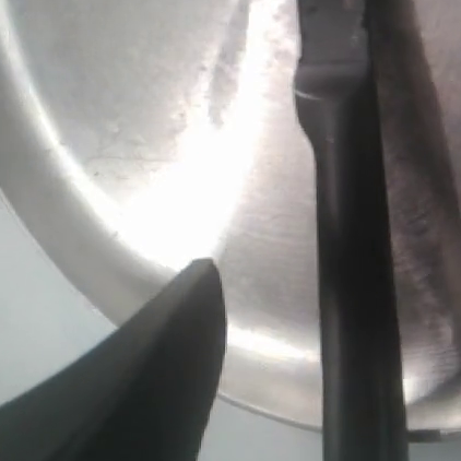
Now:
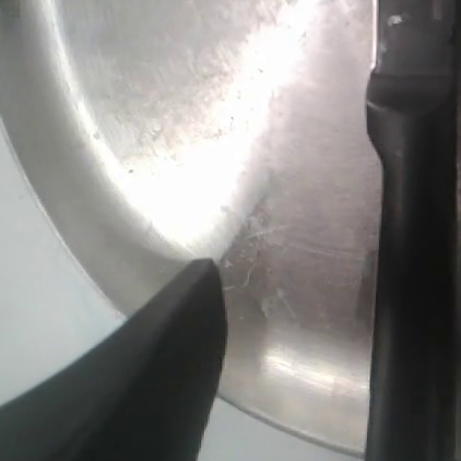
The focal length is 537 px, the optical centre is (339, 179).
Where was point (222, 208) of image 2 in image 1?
[182, 202]
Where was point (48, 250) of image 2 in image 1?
[31, 257]
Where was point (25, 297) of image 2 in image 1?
[14, 304]
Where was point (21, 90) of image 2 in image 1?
out of view
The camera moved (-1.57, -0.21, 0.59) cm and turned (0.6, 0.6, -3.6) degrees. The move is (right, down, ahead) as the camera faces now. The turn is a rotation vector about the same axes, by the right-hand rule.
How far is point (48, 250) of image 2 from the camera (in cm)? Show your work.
In image 1: (31, 257)
Lens distortion: small
Corrected for the turn = (31, 257) rotated by (-0.6, -0.6, 3.6) degrees = (19, 243)
Shift in x = 19 - 48 = -29 px
Pixels from centre = 19 - 339 = -320 px
Depth = (focal length * move right - pixels from centre * move ahead) / shift = (537 * (-1.57) - (-320) * 0.59) / (-29) = (-843.09 - (-188.8)) / (-29) = -654.29 / (-29) = 22.6 cm
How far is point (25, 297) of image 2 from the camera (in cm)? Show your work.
In image 1: (14, 304)
Lens distortion: small
Corrected for the turn = (14, 304) rotated by (-0.6, -0.6, 3.6) degrees = (-2, 290)
Shift in x = -2 - 25 = -27 px
Pixels from centre = -2 - 339 = -341 px
Depth = (focal length * move right - pixels from centre * move ahead) / shift = (537 * (-1.57) - (-341) * 0.59) / (-27) = (-843.09 - (-201.19)) / (-27) = -641.9 / (-27) = 23.8 cm
